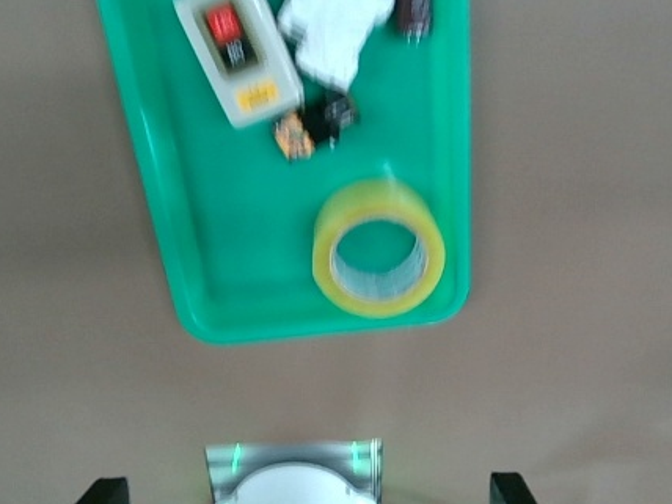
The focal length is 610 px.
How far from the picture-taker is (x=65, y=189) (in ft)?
1.708

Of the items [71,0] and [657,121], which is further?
[657,121]

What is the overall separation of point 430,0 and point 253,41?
0.435 feet

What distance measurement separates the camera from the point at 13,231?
21.15 inches

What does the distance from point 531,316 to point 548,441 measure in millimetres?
177

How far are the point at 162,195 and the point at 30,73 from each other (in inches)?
5.33

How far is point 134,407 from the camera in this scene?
633mm

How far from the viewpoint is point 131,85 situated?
1.500 ft

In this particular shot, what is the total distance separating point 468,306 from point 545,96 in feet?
0.684

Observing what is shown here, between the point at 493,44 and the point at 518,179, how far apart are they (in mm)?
119

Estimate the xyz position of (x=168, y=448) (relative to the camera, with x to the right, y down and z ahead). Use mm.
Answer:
(-180, 213, 660)

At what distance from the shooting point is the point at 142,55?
457 millimetres

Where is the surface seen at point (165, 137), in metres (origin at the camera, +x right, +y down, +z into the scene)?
(-0.136, -0.092, 0.490)

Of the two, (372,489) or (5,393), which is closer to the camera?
(5,393)

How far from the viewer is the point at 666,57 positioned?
0.484 metres

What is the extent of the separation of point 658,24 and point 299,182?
31.5cm

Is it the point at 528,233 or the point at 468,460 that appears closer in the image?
the point at 528,233

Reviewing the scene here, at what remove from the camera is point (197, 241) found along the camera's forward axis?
54.5 cm

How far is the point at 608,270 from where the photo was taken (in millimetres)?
574

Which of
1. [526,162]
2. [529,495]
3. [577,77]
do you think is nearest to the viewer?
[529,495]

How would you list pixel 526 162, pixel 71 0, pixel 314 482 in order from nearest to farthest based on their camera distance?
pixel 71 0
pixel 526 162
pixel 314 482

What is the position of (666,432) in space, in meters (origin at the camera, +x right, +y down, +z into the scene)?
(0.376, 0.205, 0.676)

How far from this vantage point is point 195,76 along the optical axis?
18.81 inches
